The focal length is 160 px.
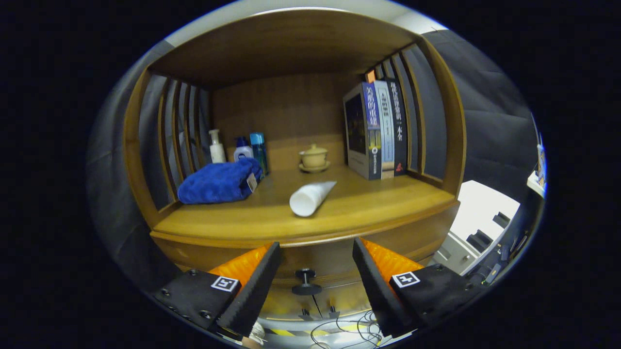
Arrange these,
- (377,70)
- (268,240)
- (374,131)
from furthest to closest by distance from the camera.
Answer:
(377,70) → (374,131) → (268,240)

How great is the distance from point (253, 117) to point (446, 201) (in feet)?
1.822

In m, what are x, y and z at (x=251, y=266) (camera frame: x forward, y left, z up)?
(0.095, 0.047, -0.073)

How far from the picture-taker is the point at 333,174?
40.1 cm

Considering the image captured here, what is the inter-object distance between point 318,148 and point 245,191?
0.237 m

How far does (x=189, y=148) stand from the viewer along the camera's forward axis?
1.011ft

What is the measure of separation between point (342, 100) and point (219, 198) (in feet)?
1.563

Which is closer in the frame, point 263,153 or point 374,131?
point 374,131

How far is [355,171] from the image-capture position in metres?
0.405

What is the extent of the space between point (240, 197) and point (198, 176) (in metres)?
0.141

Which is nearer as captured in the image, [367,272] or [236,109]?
[367,272]

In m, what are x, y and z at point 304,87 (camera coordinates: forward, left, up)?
(0.430, 0.033, 0.347)

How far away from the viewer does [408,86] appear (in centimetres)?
24.4

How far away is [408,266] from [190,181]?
0.397 metres

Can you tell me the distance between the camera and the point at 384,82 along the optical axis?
26.0 cm

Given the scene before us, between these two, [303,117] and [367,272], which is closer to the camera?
[367,272]

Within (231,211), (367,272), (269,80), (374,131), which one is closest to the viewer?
(367,272)

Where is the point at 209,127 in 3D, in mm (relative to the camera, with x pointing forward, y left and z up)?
(407, 345, 201)

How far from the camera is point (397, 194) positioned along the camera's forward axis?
25.1 cm

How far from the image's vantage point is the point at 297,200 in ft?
0.674

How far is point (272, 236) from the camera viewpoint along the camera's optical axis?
178 millimetres

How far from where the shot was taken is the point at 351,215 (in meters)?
0.208

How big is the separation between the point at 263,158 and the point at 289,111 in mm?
191
